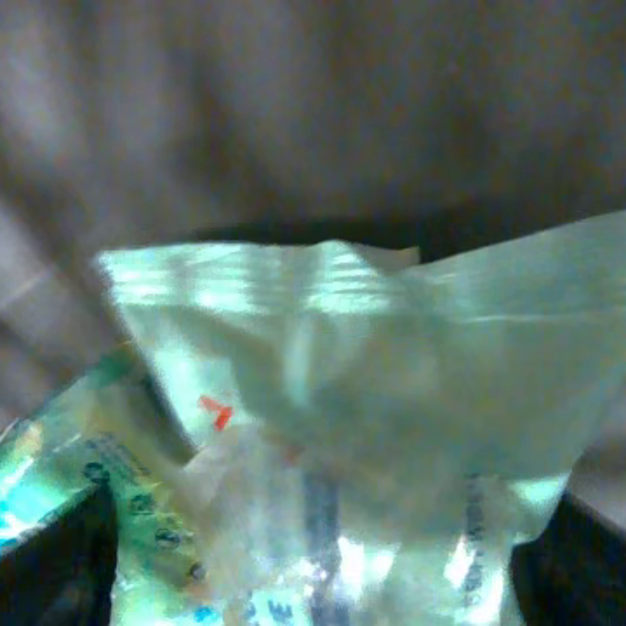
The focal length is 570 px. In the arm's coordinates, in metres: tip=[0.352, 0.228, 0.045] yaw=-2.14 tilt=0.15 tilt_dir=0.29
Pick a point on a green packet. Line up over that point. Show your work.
Green packet: pixel (65, 451)
Going straight down, the gripper lands at: (318, 513)
Offset right in the picture ≈ -0.039 m
Offset up in the picture ≈ 0.014 m
Picture right, in the arm's axes = (cos(yaw), sin(yaw)) = (cos(-2.14), sin(-2.14)) = (-0.539, -0.842)
Picture up, in the arm's axes = (-sin(yaw), cos(yaw)) = (0.842, -0.539)
Move = offset right × picture right + offset up × picture up = -0.039 × (-0.539, -0.842) + 0.014 × (0.842, -0.539) = (0.033, 0.025) m
Target = tip + move = (0.352, 0.228) + (0.033, 0.025) = (0.385, 0.253) m
Length of the move = √(0.033² + 0.025²) = 0.041 m
Lined up to begin with (within 0.02 m)? 0.041 ≥ 0.02, so no
